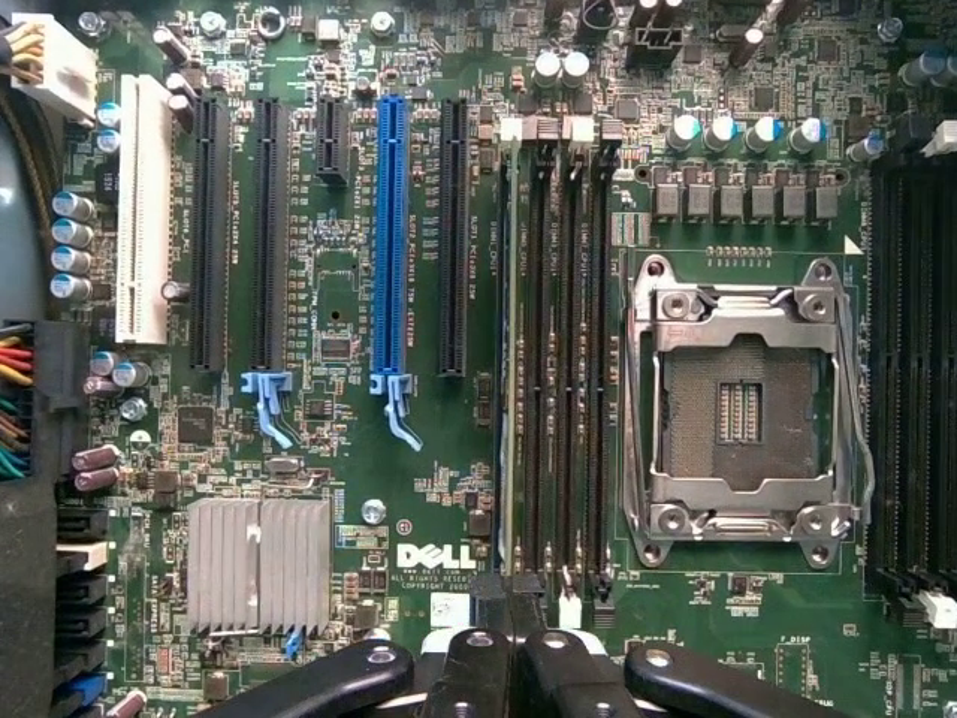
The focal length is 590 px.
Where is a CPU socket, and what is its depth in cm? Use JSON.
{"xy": [745, 434], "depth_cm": 19.4}
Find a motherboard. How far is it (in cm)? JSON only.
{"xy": [559, 298], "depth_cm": 19.7}
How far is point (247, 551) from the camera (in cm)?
19.1
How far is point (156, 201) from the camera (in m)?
0.19
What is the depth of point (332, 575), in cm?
19.9
